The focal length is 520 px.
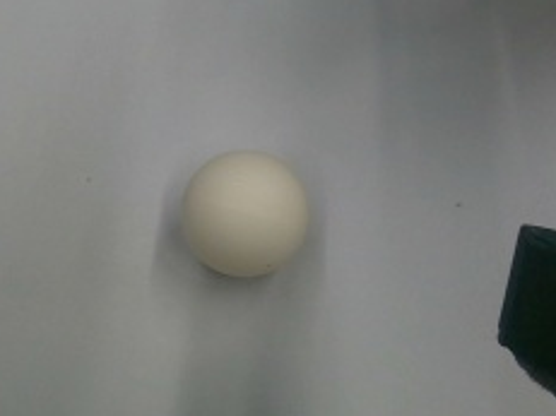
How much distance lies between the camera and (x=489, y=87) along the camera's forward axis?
0.226 metres

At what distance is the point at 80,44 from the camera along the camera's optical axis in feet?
0.725

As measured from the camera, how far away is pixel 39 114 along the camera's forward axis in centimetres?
20.4

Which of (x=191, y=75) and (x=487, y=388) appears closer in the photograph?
(x=487, y=388)

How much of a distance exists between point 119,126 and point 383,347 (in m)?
0.129

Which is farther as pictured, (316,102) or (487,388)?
(316,102)

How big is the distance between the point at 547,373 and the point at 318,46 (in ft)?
0.578

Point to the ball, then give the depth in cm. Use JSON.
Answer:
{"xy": [244, 215], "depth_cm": 15.2}

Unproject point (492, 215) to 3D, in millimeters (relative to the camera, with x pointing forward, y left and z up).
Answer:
(201, -76, -3)

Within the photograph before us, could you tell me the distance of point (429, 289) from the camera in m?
0.187

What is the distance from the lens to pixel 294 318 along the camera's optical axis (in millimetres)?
178

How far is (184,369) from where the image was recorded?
167 mm

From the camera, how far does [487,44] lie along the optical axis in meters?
0.236

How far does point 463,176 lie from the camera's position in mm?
207

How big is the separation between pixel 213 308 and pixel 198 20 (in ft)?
0.430

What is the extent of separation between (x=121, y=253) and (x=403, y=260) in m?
0.099

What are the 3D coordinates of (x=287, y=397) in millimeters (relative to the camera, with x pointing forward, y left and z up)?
(167, -3, -60)

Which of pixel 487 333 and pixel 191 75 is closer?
pixel 487 333
